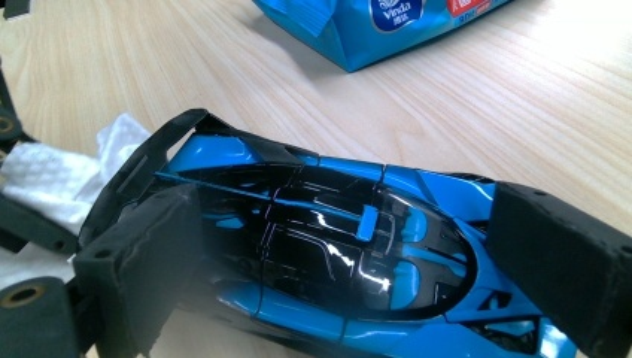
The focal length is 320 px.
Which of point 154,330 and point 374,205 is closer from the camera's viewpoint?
point 154,330

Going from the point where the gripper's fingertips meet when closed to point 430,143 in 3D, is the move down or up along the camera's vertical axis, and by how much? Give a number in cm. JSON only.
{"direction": "up", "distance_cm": 2.5}

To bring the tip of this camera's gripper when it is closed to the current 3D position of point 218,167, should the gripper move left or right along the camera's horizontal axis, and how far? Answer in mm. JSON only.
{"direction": "left", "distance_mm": 45}

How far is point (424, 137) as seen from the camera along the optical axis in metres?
0.15

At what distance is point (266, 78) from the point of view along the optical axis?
198mm

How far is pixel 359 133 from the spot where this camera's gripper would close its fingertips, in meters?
0.06

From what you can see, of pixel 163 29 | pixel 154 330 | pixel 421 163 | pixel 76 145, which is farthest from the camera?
pixel 163 29

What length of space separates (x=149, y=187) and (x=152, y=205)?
46 millimetres

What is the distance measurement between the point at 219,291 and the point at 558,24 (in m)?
0.25

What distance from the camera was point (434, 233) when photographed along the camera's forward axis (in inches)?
3.90

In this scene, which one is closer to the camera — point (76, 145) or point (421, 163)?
point (421, 163)

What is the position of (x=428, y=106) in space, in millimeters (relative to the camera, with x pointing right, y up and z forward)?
(60, 38, 169)

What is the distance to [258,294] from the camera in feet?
0.30

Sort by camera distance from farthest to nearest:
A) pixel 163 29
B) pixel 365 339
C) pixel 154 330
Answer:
1. pixel 163 29
2. pixel 365 339
3. pixel 154 330

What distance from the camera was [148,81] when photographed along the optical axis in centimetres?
20.8

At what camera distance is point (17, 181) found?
0.11m

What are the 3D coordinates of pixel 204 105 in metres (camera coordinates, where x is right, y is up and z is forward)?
(-0.063, 0.043, 0.187)

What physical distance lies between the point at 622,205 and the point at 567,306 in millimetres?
90

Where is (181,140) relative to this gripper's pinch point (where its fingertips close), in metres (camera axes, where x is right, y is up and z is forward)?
(-0.061, 0.023, 0.012)

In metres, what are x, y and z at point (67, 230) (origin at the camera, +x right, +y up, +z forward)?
(-0.086, -0.018, 0.112)

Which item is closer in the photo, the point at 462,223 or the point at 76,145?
the point at 462,223

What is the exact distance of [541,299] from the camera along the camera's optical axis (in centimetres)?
7.2

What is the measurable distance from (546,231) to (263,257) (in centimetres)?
6.9

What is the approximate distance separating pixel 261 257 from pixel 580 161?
0.14 meters

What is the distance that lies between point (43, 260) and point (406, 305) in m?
0.14

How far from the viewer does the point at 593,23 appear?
20.3cm

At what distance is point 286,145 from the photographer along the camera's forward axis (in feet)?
0.41
